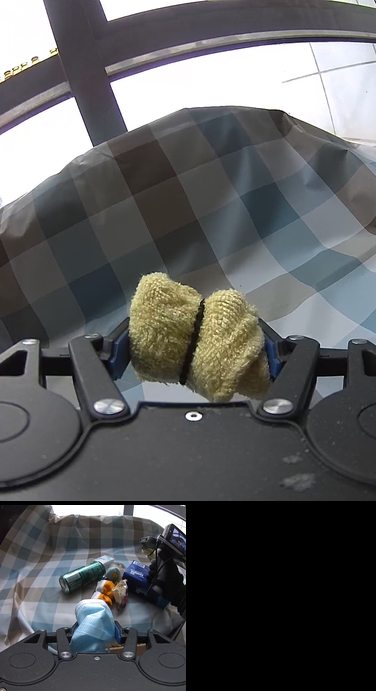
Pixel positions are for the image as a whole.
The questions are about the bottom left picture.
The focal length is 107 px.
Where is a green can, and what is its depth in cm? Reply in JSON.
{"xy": [82, 575], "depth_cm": 28.7}
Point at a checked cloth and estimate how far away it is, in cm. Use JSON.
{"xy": [39, 585], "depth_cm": 32.3}
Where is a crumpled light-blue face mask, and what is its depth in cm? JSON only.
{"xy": [95, 619], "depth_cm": 10.8}
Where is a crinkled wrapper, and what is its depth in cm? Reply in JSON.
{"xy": [120, 590], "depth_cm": 23.2}
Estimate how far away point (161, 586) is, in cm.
21.1
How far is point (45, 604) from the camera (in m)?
0.270
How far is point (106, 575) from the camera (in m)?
0.294
